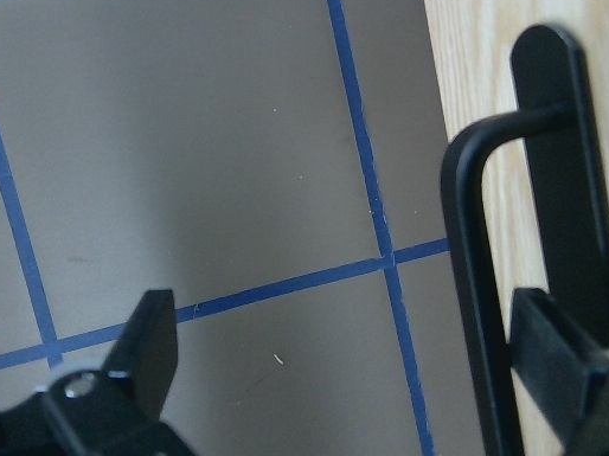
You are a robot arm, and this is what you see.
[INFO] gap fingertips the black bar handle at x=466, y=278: 36 mm
